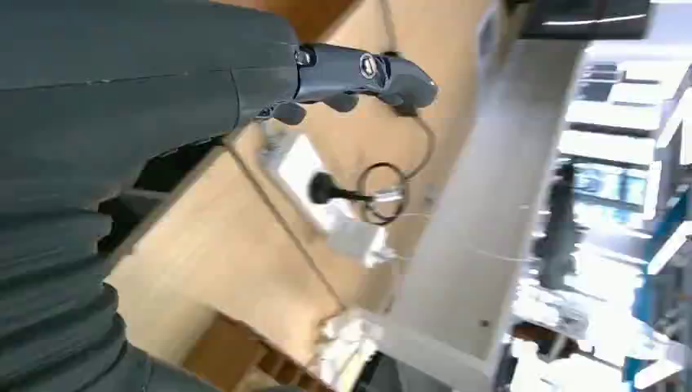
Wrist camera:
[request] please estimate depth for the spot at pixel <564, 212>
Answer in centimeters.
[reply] About 74.8 centimetres.
